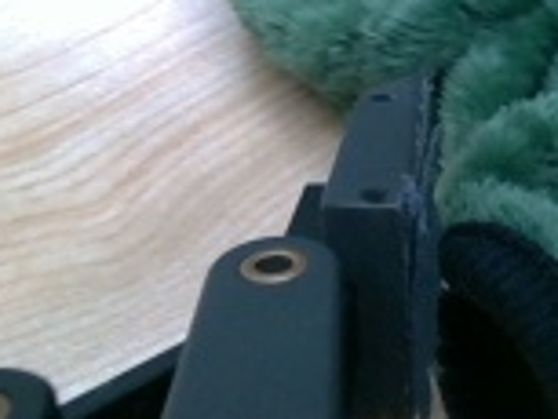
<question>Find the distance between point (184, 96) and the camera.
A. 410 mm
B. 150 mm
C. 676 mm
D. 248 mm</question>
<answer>B. 150 mm</answer>
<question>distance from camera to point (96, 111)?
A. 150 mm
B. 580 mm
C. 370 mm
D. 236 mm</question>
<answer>A. 150 mm</answer>
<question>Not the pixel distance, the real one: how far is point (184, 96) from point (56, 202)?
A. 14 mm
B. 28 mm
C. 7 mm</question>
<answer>B. 28 mm</answer>
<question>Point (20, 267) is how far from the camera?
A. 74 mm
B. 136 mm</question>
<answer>B. 136 mm</answer>
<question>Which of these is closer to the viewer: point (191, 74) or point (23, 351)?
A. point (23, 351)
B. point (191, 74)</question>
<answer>A. point (23, 351)</answer>
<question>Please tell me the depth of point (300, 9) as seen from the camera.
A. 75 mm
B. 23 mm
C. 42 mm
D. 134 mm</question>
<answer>D. 134 mm</answer>
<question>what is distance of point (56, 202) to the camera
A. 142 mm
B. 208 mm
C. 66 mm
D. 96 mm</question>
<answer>A. 142 mm</answer>
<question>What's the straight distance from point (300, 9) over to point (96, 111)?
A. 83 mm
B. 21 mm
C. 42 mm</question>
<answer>C. 42 mm</answer>
